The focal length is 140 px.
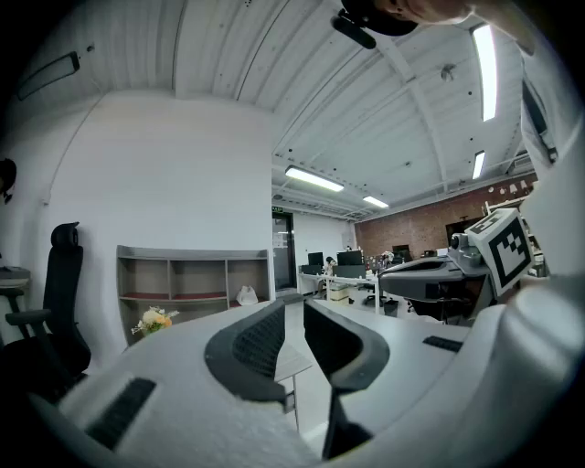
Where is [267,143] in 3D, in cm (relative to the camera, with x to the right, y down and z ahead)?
(-23.8, -85.0, 114.4)

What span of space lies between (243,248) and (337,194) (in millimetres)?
3110

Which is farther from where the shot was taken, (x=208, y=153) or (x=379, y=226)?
(x=379, y=226)

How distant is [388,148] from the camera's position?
5.734 ft

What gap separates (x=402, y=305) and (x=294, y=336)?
2274 mm

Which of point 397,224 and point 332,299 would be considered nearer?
point 332,299

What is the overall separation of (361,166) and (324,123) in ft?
4.049

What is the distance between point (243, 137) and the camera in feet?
3.346

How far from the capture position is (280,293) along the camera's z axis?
3.459 metres

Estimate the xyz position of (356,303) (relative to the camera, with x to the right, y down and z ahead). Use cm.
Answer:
(146.1, 160.0, 280.6)

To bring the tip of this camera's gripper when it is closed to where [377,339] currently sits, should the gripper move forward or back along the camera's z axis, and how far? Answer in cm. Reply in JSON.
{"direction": "back", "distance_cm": 6.6}

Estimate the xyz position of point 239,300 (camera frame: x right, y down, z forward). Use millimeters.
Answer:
(-333, 411, 778)

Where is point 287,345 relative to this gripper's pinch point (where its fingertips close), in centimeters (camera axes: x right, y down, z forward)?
(-4.2, 63.0, 60.7)

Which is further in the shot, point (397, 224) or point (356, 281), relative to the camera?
point (397, 224)

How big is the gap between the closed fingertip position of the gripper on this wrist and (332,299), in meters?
3.232

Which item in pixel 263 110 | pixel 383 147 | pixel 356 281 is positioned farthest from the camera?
pixel 356 281

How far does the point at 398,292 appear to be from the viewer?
143 mm

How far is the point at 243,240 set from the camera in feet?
2.924

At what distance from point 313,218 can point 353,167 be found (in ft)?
7.514

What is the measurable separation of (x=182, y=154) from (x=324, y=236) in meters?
4.275

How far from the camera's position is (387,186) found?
297.3 cm

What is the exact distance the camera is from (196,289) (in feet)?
2.238

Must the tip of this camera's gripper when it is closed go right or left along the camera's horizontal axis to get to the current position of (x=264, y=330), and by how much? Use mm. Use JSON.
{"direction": "left", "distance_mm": 26}

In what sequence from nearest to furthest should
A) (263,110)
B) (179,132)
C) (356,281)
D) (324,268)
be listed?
(179,132)
(263,110)
(356,281)
(324,268)

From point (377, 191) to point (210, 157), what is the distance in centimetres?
377.2

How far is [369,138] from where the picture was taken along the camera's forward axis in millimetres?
1610

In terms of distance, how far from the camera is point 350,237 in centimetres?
512.1
